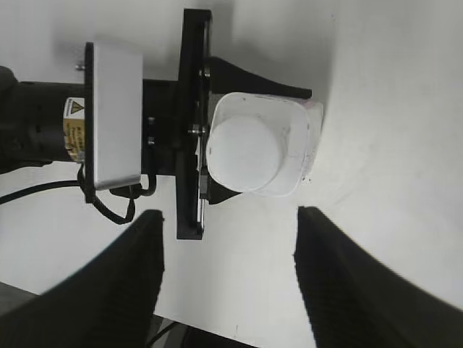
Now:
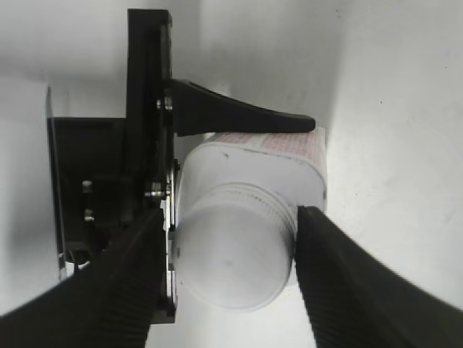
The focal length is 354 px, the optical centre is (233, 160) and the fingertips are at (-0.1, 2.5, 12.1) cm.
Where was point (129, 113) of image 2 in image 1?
[180, 78]
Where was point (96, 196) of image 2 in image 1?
[157, 126]
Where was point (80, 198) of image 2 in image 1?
[148, 127]
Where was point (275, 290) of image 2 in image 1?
[269, 176]
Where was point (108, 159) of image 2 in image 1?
[166, 105]
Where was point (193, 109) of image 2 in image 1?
[224, 74]
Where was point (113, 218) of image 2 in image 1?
[168, 144]
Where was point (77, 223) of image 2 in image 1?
[145, 146]
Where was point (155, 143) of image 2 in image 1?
[196, 102]
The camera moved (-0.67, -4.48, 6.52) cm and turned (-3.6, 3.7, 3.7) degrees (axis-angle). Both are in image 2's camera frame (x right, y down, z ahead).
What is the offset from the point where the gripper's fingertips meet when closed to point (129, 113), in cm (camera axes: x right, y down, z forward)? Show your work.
Match in image 1: (180, 78)
Lens distortion: small
Without the rotation = (180, 78) rotated by (3.6, -3.7, -3.7) degrees = (149, 57)
Shift in y = 57 - 113 = -56 px
Pixels from centre = 57 - 160 = -103 px
Depth = (focal length · move down - pixels from centre · move ahead) / shift = (354 · (-4.48) - (-103) · 6.52) / (-56) = (-1585.92 - (-671.56)) / (-56) = -914.36 / (-56) = 16.3 cm
Right of the camera = (x - centre x) · depth / focal length = (129 - 233) · 16.3 / 354 = -4.8 cm
Down from the camera = (y - centre y) · depth / focal length = (113 - 160) · 16.3 / 354 = -2.2 cm
Offset = (right, down, depth) - fingertips = (-4.8, -2.2, 16.3) - (-0.1, 2.5, 12.1) = (-4.7, -4.7, 4.2) cm
If I closed now, would that point be between the fingertips? no
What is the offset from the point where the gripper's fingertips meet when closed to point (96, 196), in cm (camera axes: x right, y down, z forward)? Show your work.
Match in image 1: (157, 126)
Lens distortion: small
Without the rotation = (157, 126) rotated by (3.6, -3.7, -3.7) degrees = (129, 109)
Shift in y = 109 - 196 = -87 px
Pixels from centre = 109 - 160 = -51 px
Depth = (focal length · move down - pixels from centre · move ahead) / shift = (354 · (-4.48) - (-51) · 6.52) / (-87) = (-1585.92 - (-332.52)) / (-87) = -1253.4 / (-87) = 14.4 cm
Right of the camera = (x - centre x) · depth / focal length = (96 - 233) · 14.4 / 354 = -5.6 cm
Down from the camera = (y - centre y) · depth / focal length = (196 - 160) · 14.4 / 354 = 1.5 cm
Offset = (right, down, depth) - fingertips = (-5.6, 1.5, 14.4) - (-0.1, 2.5, 12.1) = (-5.5, -1.0, 2.3) cm
If I closed now, would that point be between the fingertips? no
